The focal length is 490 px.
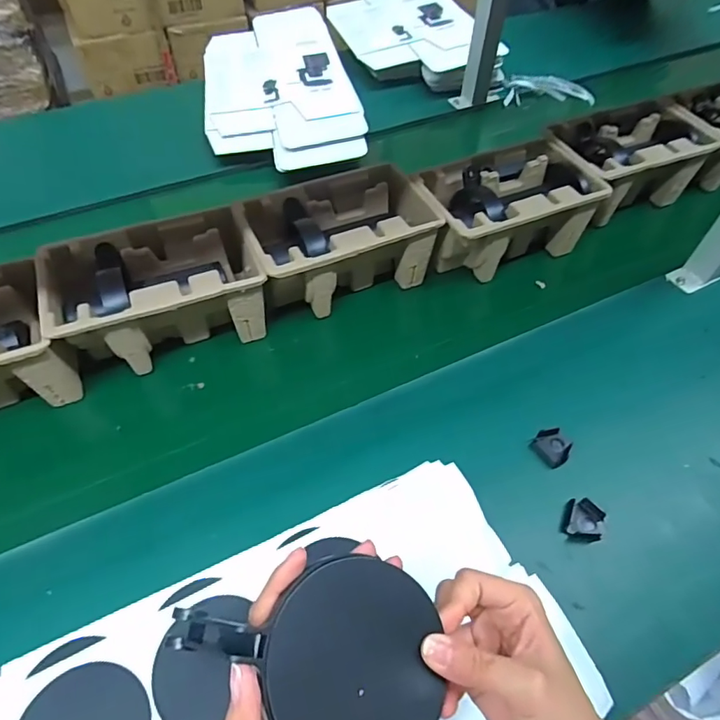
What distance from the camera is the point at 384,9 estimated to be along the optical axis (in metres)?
1.14

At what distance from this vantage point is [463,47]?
0.96 meters

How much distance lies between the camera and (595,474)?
496 mm

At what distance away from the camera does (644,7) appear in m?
1.29

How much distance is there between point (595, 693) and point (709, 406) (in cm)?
34.3

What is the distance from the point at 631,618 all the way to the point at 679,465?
0.17 meters

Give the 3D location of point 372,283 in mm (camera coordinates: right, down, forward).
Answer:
(18, -104, 662)

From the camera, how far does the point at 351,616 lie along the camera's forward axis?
0.26 metres

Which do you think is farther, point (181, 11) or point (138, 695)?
point (181, 11)

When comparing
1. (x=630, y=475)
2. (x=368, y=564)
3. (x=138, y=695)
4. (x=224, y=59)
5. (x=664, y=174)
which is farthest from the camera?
(x=224, y=59)

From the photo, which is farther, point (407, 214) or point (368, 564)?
point (407, 214)

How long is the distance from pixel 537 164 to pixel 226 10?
4.417ft

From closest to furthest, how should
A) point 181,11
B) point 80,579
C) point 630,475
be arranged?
point 80,579 < point 630,475 < point 181,11

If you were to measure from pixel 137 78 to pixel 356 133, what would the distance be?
112.0 cm

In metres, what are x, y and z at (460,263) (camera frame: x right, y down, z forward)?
(0.139, -0.134, 0.675)

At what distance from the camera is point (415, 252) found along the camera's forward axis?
608 mm

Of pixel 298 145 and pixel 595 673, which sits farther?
pixel 298 145

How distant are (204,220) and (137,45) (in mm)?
1294

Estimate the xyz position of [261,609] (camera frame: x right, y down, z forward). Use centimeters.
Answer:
(-5.2, 13.1, 25.6)

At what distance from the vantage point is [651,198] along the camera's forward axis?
79.6 cm

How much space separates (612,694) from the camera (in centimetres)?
38.6

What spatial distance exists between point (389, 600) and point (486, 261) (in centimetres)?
48.0

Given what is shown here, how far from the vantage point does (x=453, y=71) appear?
3.134ft
